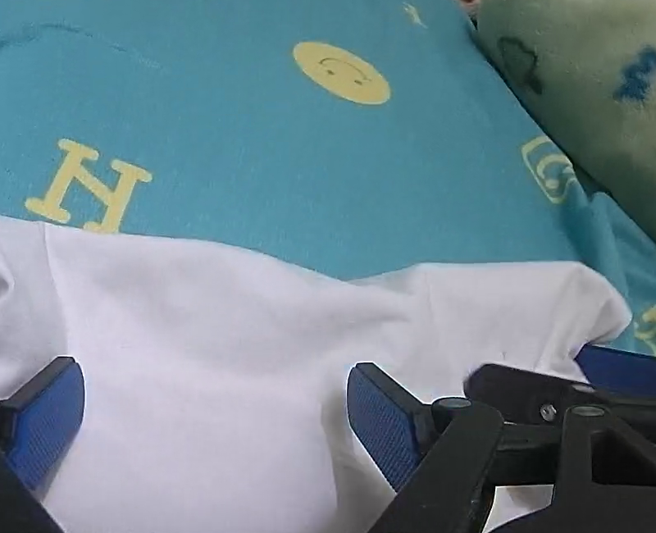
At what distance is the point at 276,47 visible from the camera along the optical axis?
37.4cm

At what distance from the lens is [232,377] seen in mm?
163

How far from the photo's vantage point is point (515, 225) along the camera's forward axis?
1.221 ft

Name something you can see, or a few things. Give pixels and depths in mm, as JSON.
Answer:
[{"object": "teal bed sheet", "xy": [129, 48], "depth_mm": 302}, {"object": "white garment", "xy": [211, 326], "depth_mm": 167}]

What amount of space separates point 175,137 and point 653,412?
0.226 meters

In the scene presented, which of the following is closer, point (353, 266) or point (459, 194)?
point (353, 266)

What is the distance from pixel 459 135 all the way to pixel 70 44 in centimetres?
26.0

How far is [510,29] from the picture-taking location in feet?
1.695

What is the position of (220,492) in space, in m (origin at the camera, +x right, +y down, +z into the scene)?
(-0.025, 0.057, 0.144)

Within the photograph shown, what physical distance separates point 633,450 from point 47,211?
0.659ft

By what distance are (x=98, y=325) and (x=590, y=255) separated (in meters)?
0.323

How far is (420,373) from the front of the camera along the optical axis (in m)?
0.199

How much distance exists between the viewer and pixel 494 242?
34.3cm

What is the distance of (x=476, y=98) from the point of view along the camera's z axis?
0.481 m

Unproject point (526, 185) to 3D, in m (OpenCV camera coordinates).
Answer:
(0.144, -0.055, 0.421)

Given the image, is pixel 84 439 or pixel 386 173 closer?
pixel 84 439

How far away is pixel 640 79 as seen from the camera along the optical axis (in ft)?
1.409
